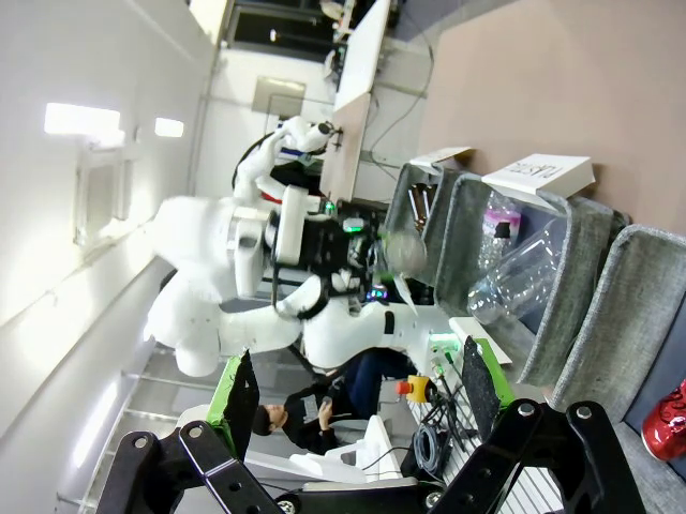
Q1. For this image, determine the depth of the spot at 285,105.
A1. 203.2 in

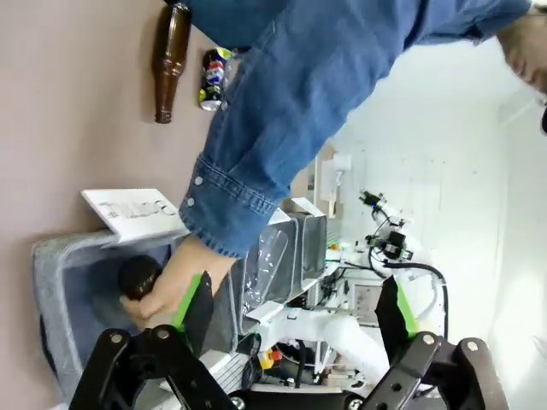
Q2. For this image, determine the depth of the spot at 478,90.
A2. 108.1 in

